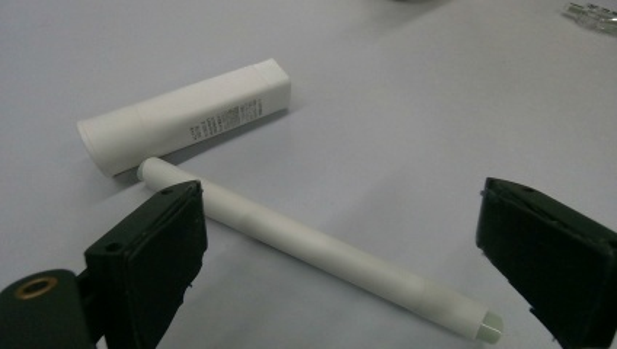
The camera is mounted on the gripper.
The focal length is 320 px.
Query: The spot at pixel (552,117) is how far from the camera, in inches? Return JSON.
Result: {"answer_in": 7.0}
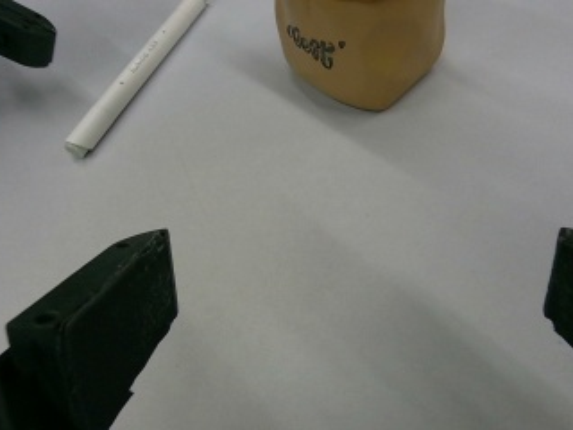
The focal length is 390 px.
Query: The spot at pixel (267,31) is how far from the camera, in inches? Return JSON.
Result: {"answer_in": 9.8}
